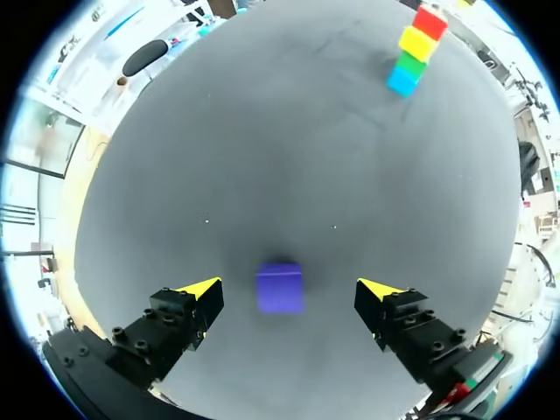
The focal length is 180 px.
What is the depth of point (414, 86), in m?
0.13
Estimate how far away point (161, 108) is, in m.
0.17
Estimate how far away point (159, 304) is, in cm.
6.2
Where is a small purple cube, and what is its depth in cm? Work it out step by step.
Position in the image: (280, 290)
Edge pixels: (256, 288), (303, 288)
Size in pixels = 303 - 256 = 47 px
Real size ~ 3.1 cm
Distance = focal length * real size / size in pixels = 180 * 3.1 / 47 = 11.9 cm
